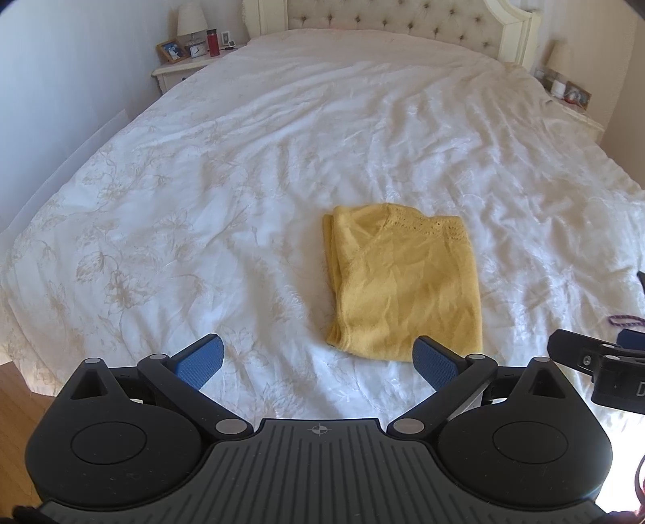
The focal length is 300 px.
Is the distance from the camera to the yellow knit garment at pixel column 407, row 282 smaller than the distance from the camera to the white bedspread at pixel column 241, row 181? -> yep
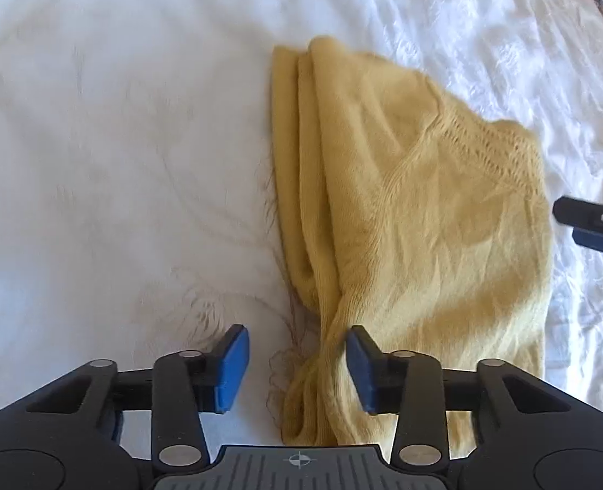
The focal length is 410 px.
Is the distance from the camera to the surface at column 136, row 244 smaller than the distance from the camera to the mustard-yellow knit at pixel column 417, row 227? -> yep
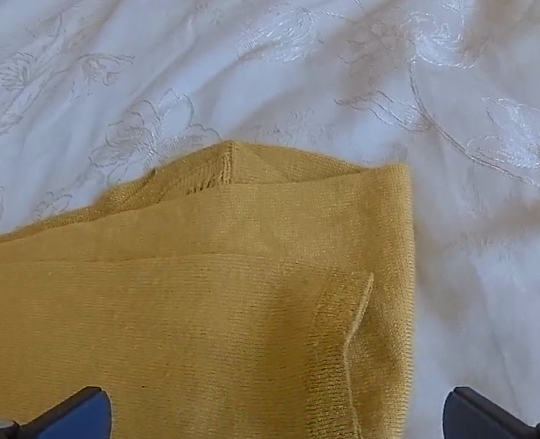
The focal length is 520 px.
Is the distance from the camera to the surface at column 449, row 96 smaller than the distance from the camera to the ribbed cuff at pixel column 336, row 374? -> nope
